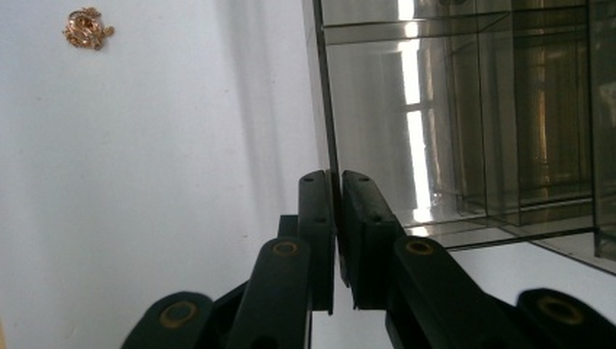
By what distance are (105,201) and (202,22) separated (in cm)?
9.7

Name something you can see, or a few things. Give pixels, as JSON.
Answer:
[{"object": "smoked transparent box", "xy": [464, 109]}]

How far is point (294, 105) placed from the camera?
15.4cm

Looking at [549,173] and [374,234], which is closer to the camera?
[374,234]

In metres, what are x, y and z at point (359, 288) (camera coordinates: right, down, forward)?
(0.013, 0.028, 0.077)

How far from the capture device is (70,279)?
0.154 metres

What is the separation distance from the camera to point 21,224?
0.489 ft

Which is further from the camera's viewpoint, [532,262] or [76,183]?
[532,262]

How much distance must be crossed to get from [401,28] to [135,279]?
0.595ft

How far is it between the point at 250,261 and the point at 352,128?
0.084 m

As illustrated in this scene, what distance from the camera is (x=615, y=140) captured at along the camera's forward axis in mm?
87

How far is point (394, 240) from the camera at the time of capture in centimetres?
7.4

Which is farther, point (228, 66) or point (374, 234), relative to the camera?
point (228, 66)

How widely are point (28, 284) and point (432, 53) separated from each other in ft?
0.749

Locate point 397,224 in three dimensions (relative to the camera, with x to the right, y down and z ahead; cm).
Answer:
(2.1, 1.2, 7.5)

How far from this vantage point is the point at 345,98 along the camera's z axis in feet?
0.512

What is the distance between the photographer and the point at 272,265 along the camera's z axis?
6.3 centimetres

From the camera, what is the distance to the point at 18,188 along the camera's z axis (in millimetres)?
147
